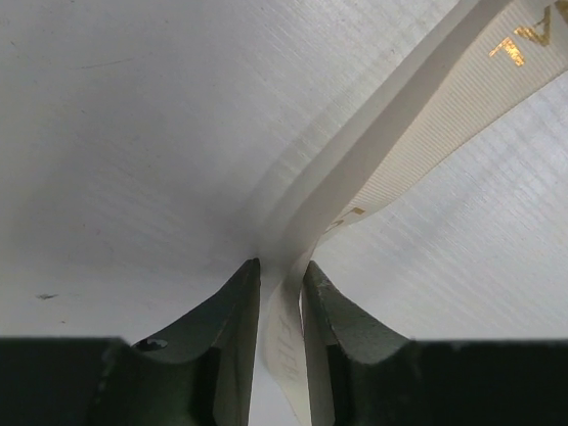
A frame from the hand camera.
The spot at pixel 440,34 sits 4.4 inches from the camera.
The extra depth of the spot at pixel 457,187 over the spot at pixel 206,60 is 1.0 inches.
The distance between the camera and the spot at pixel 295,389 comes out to 7.4 inches.
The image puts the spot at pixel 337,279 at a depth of 6.1 inches.
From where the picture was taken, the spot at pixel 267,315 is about 6.4 inches away.
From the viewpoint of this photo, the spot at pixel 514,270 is 6.3 inches away.
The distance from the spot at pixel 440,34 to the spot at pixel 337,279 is 3.6 inches.
